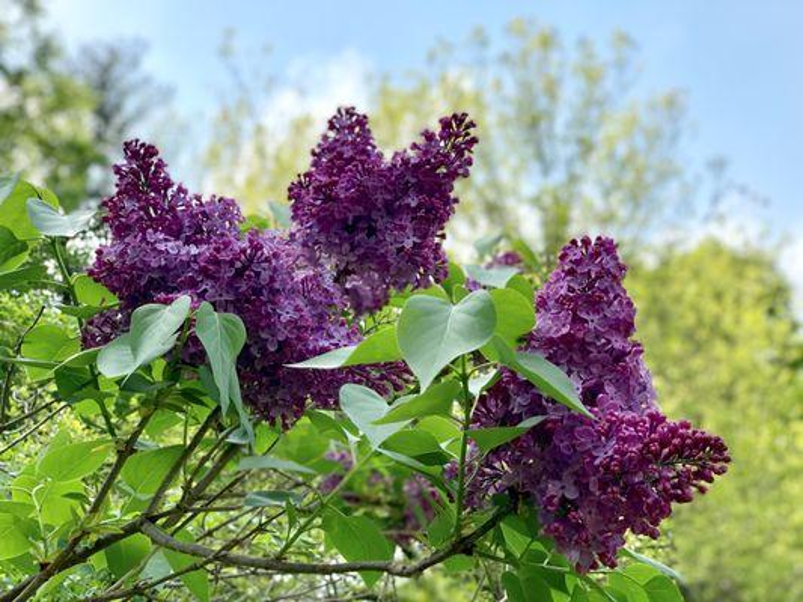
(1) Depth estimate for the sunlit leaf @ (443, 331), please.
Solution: 74.2 centimeters
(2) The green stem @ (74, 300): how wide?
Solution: 0.3 centimeters
